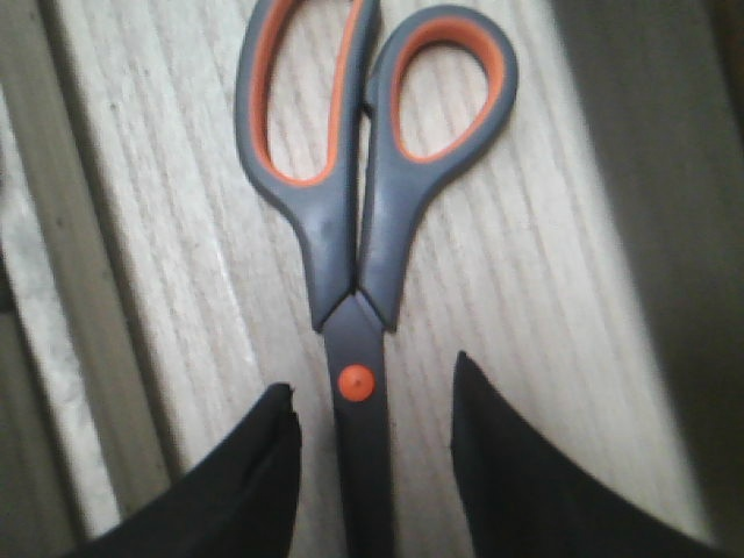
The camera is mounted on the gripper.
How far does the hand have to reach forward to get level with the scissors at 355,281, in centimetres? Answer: Around 5.2cm.
